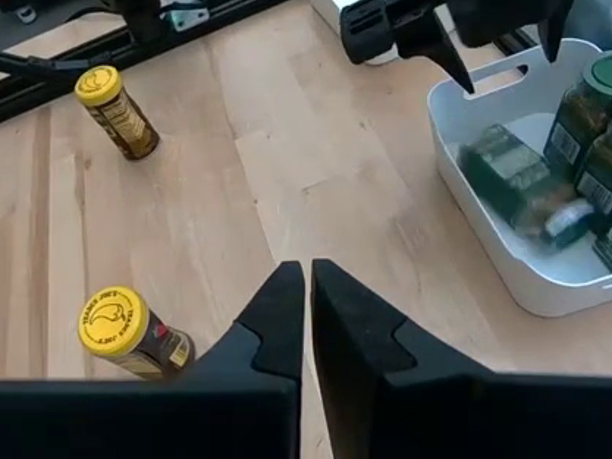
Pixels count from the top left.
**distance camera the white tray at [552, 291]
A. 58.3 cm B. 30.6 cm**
B

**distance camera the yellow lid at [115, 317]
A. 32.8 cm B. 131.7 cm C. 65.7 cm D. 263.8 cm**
A

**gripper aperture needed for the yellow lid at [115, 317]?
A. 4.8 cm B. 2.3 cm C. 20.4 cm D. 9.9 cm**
A

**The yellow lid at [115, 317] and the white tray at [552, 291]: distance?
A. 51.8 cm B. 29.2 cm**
B

